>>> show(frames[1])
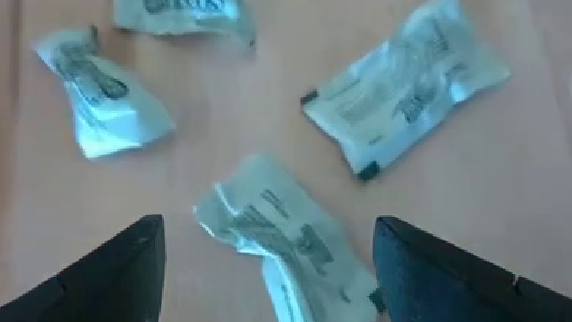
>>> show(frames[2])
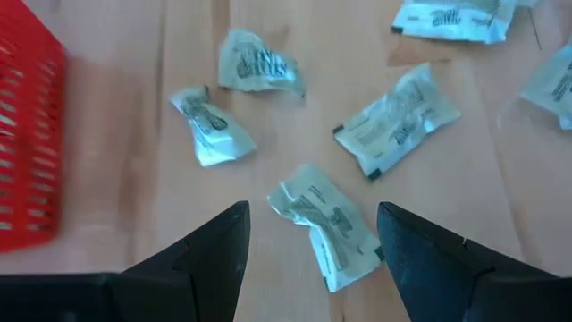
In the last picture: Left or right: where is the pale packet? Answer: right
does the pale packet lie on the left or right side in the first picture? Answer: right
